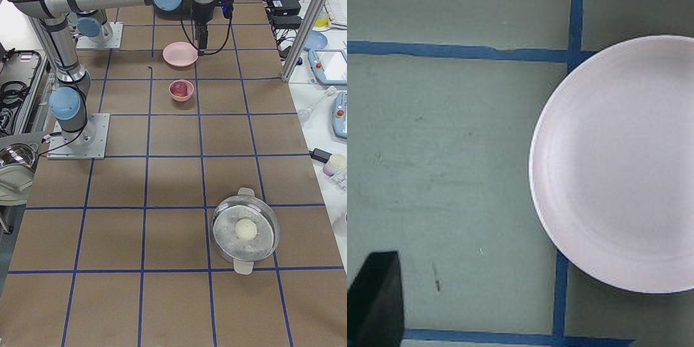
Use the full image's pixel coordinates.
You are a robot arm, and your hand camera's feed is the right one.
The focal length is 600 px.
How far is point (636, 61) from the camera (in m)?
0.45
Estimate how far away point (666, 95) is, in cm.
46.0
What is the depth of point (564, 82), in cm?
43.5
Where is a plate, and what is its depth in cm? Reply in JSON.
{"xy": [662, 164], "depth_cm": 47.0}
